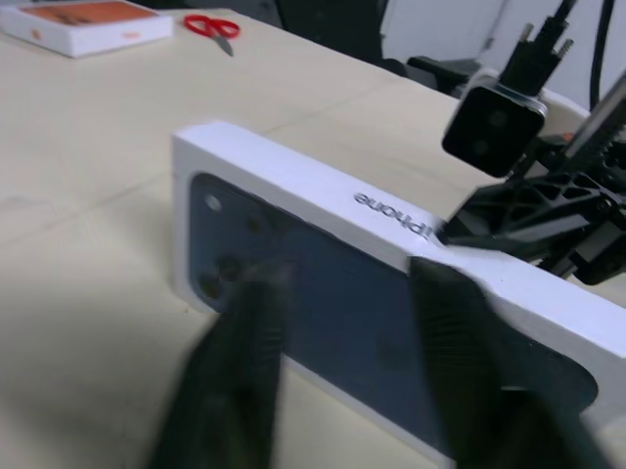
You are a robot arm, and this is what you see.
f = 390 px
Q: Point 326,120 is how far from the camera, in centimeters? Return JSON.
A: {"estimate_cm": 44.2}
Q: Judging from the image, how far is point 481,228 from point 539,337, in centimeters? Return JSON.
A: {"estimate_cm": 4.2}
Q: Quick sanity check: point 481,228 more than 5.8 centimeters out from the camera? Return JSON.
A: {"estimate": true}
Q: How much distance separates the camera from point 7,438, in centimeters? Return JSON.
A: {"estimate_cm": 14.1}
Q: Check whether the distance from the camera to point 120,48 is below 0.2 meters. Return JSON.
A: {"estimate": false}
